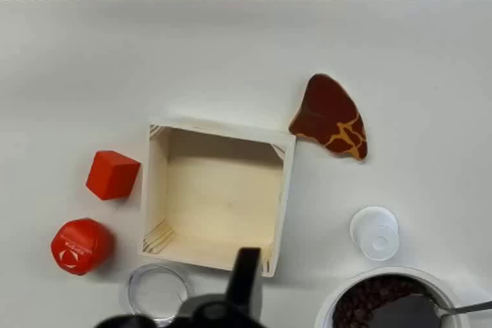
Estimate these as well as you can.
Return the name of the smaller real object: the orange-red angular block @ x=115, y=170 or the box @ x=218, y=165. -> the orange-red angular block
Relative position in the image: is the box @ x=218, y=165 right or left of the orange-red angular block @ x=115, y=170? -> right
